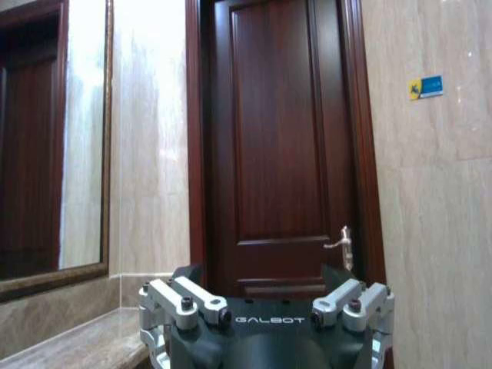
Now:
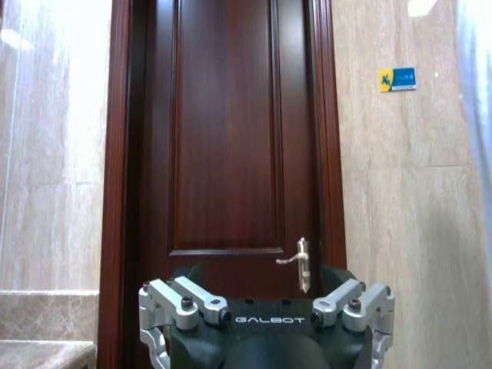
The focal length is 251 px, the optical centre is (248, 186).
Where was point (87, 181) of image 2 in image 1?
[175, 192]
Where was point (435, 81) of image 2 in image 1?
[462, 86]
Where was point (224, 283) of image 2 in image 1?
[280, 266]
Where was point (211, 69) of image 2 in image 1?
[263, 94]
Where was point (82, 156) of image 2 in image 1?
[170, 173]
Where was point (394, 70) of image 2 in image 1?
[422, 80]
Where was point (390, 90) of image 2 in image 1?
[419, 97]
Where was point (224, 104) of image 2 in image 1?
[275, 121]
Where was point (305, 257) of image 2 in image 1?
[348, 242]
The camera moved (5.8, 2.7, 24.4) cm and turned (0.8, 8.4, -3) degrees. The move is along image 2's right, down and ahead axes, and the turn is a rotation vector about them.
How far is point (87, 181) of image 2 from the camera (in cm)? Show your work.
Match in image 1: (175, 192)
Lens distortion: small
Without the rotation = (175, 192) rotated by (-0.8, -8.4, 3) degrees = (133, 191)
Disparity in x = 133 - 87 = 46 px
Pixels from centre = 133 - 248 = -115 px
Depth = (focal length * move right - pixels from centre * move ahead) / disparity = (251 * 5.8 - (-115) * 24.4) / 46 = (1455.8 - (-2806)) / 46 = 4261.8 / 46 = 92.6 cm
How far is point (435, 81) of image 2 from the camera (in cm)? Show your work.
Match in image 1: (462, 86)
Lens distortion: small, but non-square pixels can throw off triangulation
Estimated depth ~ 86.6 cm
